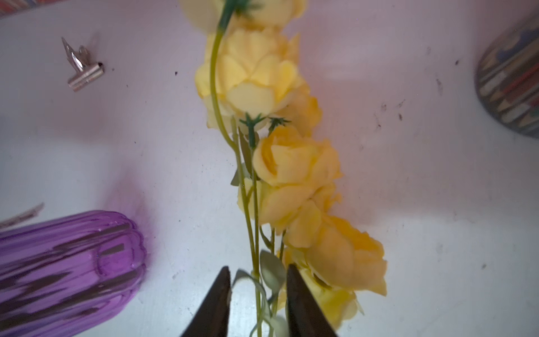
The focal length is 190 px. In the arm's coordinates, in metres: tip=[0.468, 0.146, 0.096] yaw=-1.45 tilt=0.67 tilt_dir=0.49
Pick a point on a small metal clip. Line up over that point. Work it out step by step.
Small metal clip: pixel (84, 70)
Where the gripper would land: (286, 242)
Offset right in the image ≈ -0.289 m
Offset up in the image ≈ 0.206 m
Image right, in the arm's axes = (cos(yaw), sin(yaw)) = (cos(-1.45), sin(-1.45)) = (0.121, -0.993)
Image up, in the arm's axes = (-sin(yaw), cos(yaw)) = (0.993, 0.121)
Move = offset right * image right + offset up * image up = -0.289 * (0.121, -0.993) + 0.206 * (0.993, 0.121) = (0.170, 0.312) m
Goal = tip + move = (0.468, 0.146) + (0.170, 0.312) = (0.638, 0.458) m
Distance to move = sqrt(0.170^2 + 0.312^2) = 0.355 m
Lined up before the move (within 0.02 m)? 0.355 >= 0.02, so no
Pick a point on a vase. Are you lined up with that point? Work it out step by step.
Vase: pixel (67, 271)
Where the gripper would land: (286, 242)
Offset right in the image ≈ -0.169 m
Offset up in the image ≈ -0.020 m
Image right, in the arm's axes = (cos(yaw), sin(yaw)) = (cos(-1.45), sin(-1.45)) = (0.121, -0.993)
Image up, in the arm's axes = (-sin(yaw), cos(yaw)) = (0.993, 0.121)
Move = offset right * image right + offset up * image up = -0.169 * (0.121, -0.993) + (-0.020) * (0.993, 0.121) = (-0.040, 0.165) m
Goal = tip + move = (0.468, 0.146) + (-0.040, 0.165) = (0.428, 0.311) m
Distance to move = sqrt((-0.040)^2 + 0.165^2) = 0.170 m
Lined up (within 0.02 m)? 0.170 >= 0.02, so no
